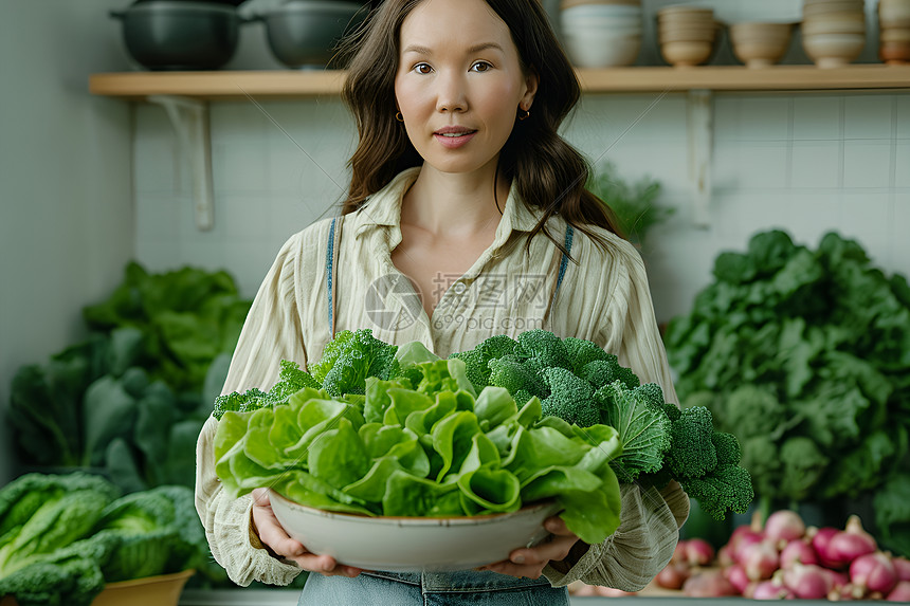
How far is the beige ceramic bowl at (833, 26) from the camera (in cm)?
163.4
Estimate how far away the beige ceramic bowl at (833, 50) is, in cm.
164.3
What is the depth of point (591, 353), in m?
0.704
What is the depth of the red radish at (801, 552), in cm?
164.4
